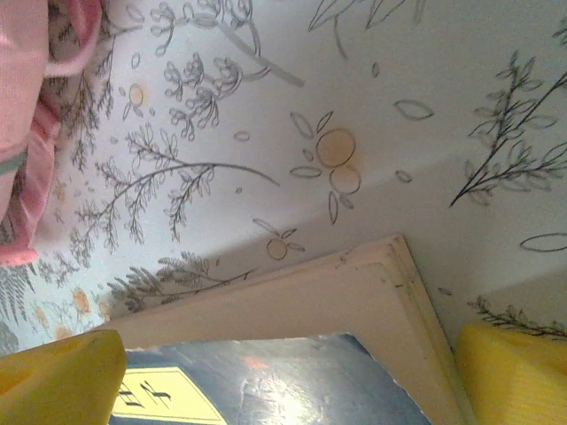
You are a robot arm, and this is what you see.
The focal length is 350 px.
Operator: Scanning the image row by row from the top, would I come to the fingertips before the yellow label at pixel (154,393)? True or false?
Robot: True.
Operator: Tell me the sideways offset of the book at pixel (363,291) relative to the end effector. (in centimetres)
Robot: Should be 1.8 cm right.
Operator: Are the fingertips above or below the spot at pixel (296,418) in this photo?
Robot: In the photo, the fingertips are above the spot at pixel (296,418).
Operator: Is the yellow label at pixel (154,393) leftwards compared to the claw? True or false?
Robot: True
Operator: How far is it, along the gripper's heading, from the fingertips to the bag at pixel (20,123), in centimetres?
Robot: Something like 7.0 cm.
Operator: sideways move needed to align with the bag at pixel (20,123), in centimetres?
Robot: It comes to 10.6 cm left.
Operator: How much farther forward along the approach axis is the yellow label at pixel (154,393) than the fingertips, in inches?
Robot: Around 1.1 in to go.
